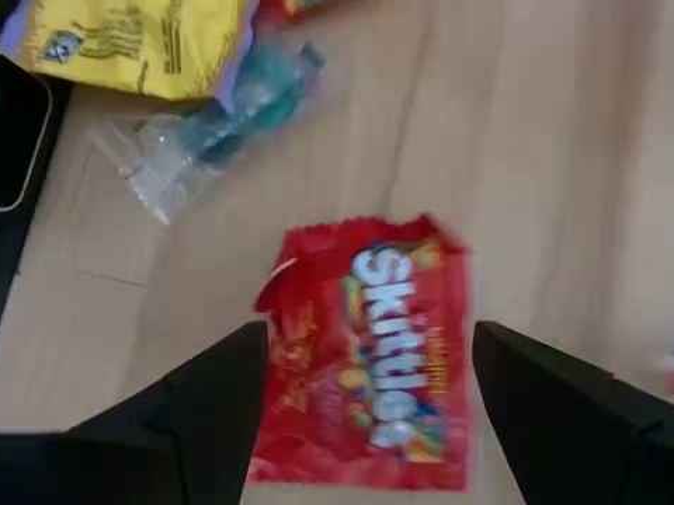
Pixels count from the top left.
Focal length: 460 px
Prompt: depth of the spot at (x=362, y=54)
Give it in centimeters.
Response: about 14.8 centimeters

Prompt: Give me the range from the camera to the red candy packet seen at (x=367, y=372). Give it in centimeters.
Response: about 12.2 centimeters

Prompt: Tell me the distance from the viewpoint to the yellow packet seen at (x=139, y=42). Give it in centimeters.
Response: about 12.7 centimeters

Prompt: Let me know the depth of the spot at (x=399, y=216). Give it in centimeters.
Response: about 14.0 centimeters

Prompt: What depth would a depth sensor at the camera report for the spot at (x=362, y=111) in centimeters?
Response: about 14.5 centimeters

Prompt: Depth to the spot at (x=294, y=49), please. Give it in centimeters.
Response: about 14.0 centimeters

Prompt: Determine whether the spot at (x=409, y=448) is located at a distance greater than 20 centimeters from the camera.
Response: nope

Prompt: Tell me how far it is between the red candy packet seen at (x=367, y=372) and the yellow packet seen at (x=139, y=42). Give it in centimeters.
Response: about 11.2 centimeters

